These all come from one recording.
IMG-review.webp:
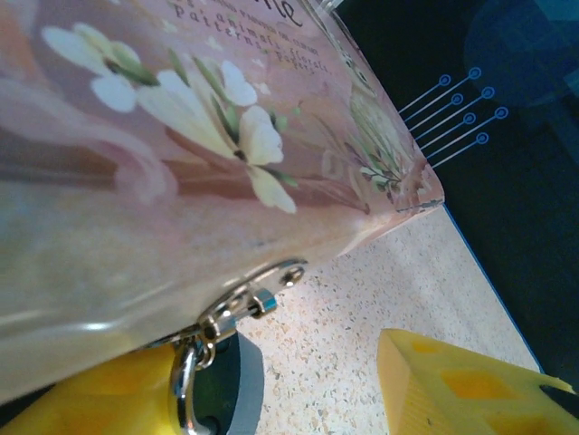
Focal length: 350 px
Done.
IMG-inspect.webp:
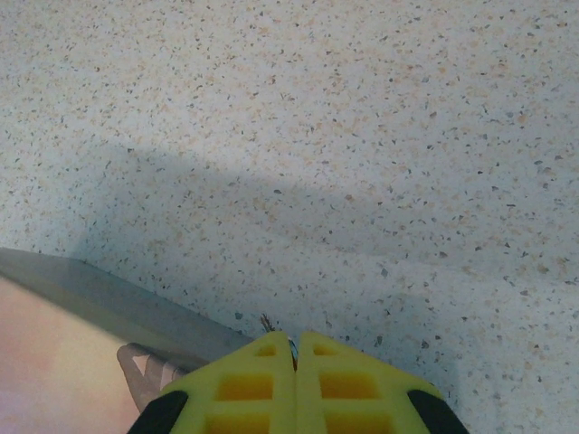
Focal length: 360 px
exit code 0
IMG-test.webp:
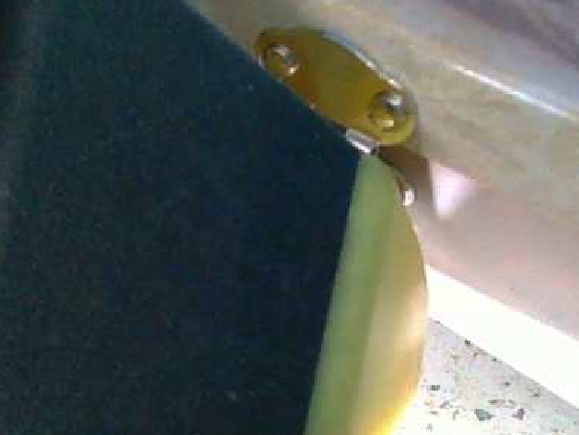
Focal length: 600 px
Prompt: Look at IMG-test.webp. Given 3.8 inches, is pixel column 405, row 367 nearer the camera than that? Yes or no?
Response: Yes.

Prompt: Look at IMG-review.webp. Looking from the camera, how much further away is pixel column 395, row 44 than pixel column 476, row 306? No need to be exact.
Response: 8 inches behind.

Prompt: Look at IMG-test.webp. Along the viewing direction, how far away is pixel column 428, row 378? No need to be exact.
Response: Close to 7 inches.

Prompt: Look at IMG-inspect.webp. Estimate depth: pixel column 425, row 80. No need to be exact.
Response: Pixel column 425, row 80 sits about 7 inches away.

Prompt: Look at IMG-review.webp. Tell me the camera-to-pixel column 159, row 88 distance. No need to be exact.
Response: The depth is 3 inches.

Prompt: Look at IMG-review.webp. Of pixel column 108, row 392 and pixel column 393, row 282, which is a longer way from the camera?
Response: Pixel column 393, row 282, it's more distant.

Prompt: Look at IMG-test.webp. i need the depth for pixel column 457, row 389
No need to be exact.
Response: Close to 7 inches.

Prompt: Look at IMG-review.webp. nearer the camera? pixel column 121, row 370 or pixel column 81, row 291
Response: I'd say pixel column 81, row 291.

